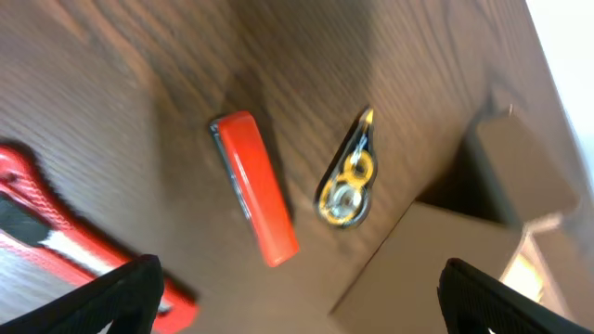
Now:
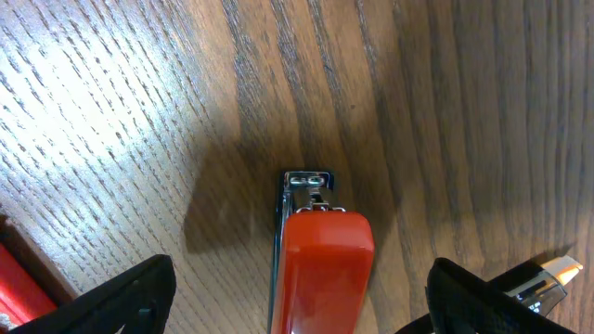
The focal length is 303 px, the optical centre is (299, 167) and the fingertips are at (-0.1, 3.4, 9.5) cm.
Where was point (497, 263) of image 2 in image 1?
[340, 130]
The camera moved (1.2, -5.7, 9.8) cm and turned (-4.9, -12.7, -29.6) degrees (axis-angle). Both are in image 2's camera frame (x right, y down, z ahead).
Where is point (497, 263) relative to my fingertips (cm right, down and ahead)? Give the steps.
Match in image 1: (340, 130)
Lens distortion: small
Corrected for the turn = (340, 130) rotated by (4.9, 12.7, 29.6) degrees = (431, 146)
Parallax in y = 146 − 263 = -117 px
Pixels from centre = 146 − 167 = -21 px
Depth = (focal length × move down − pixels from centre × move ahead) ÷ parallax = (303 × (-5.7) − (-21) × 9.8) ÷ (-117) = (-1727.1 − (-205.8)) ÷ (-117) = -1521.3 ÷ (-117) = 13.0 cm
Right of the camera = (x − centre x) × depth ÷ focal length = (497 − 299) × 13.0 ÷ 303 = 8.5 cm
Down from the camera = (y − centre y) × depth ÷ focal length = (263 − 167) × 13.0 ÷ 303 = 4.1 cm
Offset = (right, down, depth) − fingertips = (8.5, 4.1, 13.0) − (-0.1, 3.4, 9.5) = (8.6, 0.7, 3.5) cm
Would closing now pinch that exact spot? no
